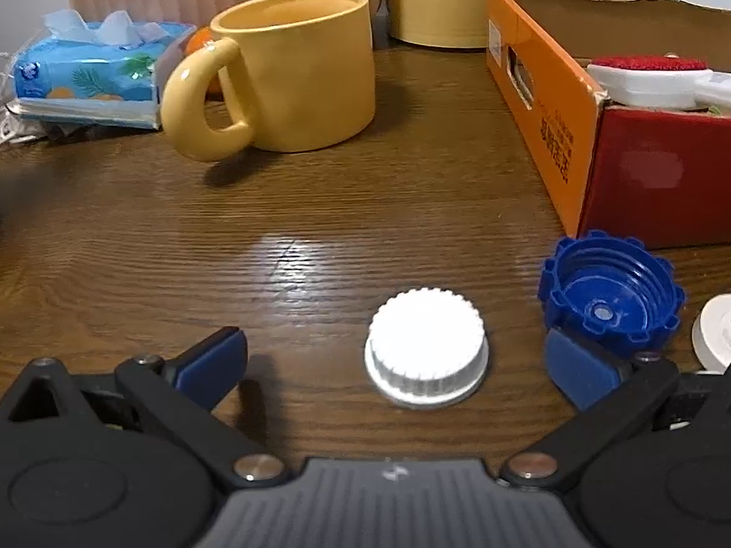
- A tight bounding box around the white lid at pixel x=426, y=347 must grow to also include the tissue pack. Which side edge has to be pushed outward, the right or left one? Answer in JSON.
- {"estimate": "left"}
- With x counting up from the image's left edge, would assigning the tissue pack's x to the white lid by mistake give an x that is too small or too large? Answer in JSON.
- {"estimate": "too small"}
- Would the camera flash's light be weaker by the time it reached the tissue pack than at the white lid? Answer in JSON.
- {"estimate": "yes"}
- If the two objects were slid sideways until they lined up along the camera's line of sight, which would block the other from view, the white lid or the tissue pack? Answer in JSON.
- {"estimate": "the white lid"}
- If y coordinates were measured upward from the bottom edge of the photo, which of the tissue pack or the white lid would have the larger y? Answer in JSON.
- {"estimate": "the tissue pack"}
